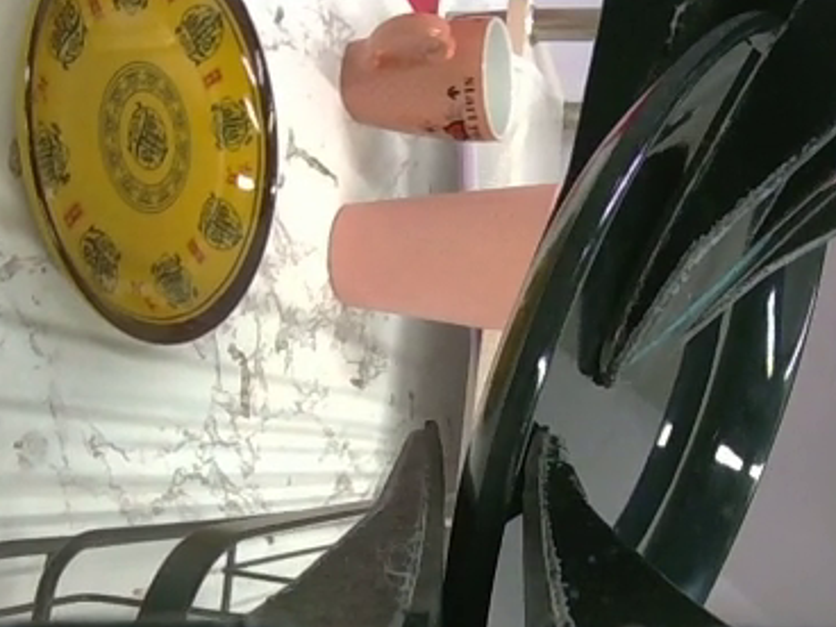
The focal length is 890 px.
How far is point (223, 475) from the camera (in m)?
0.401
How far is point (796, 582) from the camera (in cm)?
72.5
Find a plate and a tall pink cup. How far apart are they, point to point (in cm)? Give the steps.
Plate: pixel (146, 114), depth: about 32.7 cm
Tall pink cup: pixel (448, 255), depth: about 47.3 cm
Offset in the image plane: about 11.1 cm
Depth offset = 47.3 - 32.7 = 14.6 cm
Total distance = sqrt(offset in the image plane^2 + depth offset^2) = sqrt(11.1^2 + 14.6^2) = 18.3 cm
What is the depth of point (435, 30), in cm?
47.3
